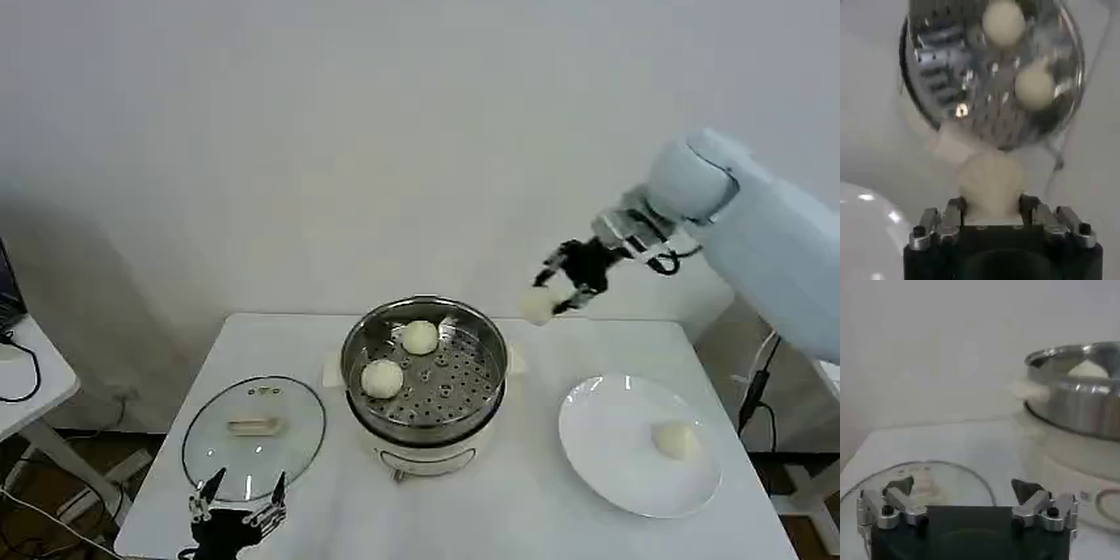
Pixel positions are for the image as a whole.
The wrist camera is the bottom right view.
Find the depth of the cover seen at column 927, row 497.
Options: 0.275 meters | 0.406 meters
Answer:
0.406 meters
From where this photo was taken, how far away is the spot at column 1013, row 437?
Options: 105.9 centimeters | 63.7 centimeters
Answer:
63.7 centimeters
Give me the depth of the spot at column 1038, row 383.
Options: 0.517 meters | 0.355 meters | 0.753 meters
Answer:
0.355 meters
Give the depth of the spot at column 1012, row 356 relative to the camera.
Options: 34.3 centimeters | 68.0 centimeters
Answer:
68.0 centimeters
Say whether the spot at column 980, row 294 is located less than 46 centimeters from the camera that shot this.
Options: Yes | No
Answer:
No
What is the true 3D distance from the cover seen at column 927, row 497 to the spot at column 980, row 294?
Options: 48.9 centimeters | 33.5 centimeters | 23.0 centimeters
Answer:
48.9 centimeters
